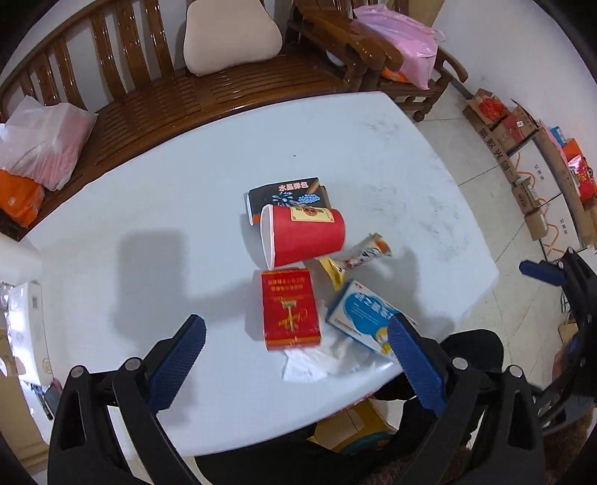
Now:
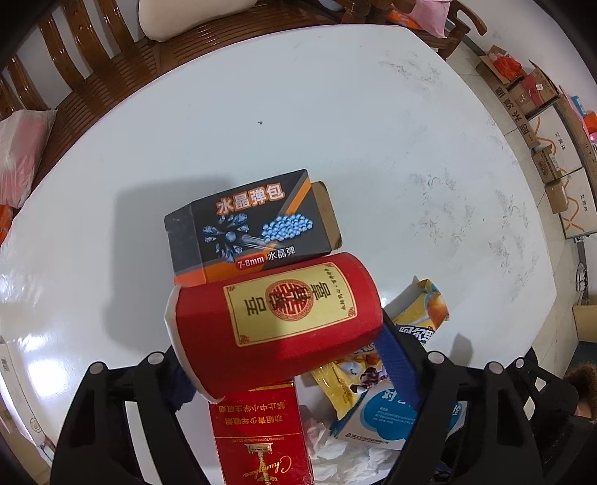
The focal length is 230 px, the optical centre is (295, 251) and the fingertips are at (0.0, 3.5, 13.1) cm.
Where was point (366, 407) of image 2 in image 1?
[346, 300]
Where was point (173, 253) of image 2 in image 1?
[254, 205]
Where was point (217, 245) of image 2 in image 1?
[278, 203]
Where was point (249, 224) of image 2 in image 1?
[293, 196]
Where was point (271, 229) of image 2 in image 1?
[302, 198]
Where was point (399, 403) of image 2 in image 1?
[365, 304]
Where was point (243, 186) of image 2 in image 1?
[290, 181]
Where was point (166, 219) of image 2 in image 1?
[250, 191]
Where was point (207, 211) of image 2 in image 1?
[272, 189]
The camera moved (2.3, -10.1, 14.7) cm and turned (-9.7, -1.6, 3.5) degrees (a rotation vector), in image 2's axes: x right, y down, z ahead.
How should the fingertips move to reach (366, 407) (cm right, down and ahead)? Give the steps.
Same point in image 1: (346, 300)
Lens distortion: too large to triangulate
Depth by eye ~ 11.8 cm
Right of the camera ~ 4.6 cm
Down from the camera ~ 10.1 cm
From the fingertips = (right, down, depth) - fingertips = (4.6, 10.1, 11.8) - (0.0, 3.5, 13.1) = (4.6, 6.6, -1.3) cm
Between the fingers? no
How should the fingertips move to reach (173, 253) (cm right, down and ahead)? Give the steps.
Same point in image 1: (254, 205)
Lens distortion: large, but it mostly cancels out here
Corrected for the turn = (254, 205) rotated by (9.7, 1.6, -3.5) degrees = (255, 166)
Disparity in y = 166 - 253 = -87 px
Pixels from centre = 166 - 251 = -85 px
Depth = (focal length * move down - pixels from centre * move ahead) / disparity = (230 * (-10.1) - (-85) * 14.7) / (-87) = (-2323 - (-1249.5)) / (-87) = -1073.5 / (-87) = 12.3 cm
Right of the camera ~ -7.3 cm
Down from the camera ~ 0.1 cm
From the fingertips = (right, down, depth) - fingertips = (-7.3, 0.1, 12.3) - (0.0, 3.5, 13.1) = (-7.3, -3.4, -0.8) cm
Between the fingers? no
